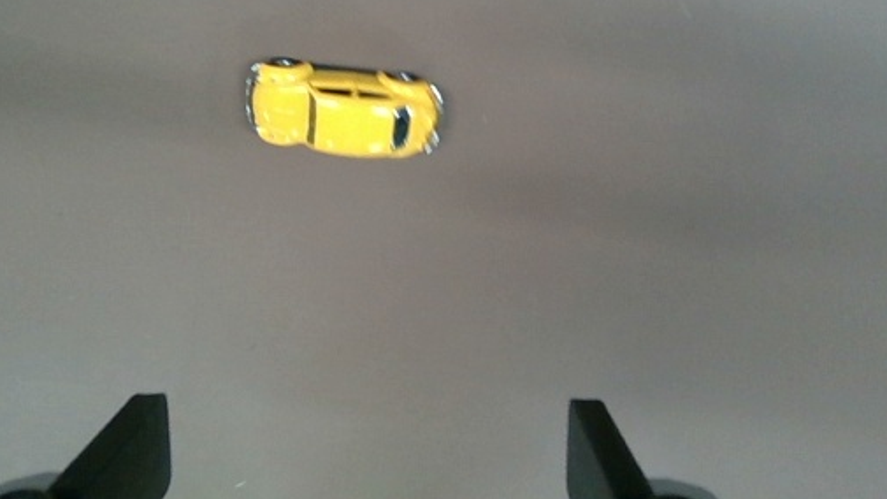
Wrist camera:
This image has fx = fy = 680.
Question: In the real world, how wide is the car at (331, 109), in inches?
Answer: 1.9 inches

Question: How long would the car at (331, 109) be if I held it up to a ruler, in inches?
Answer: 4.3 inches

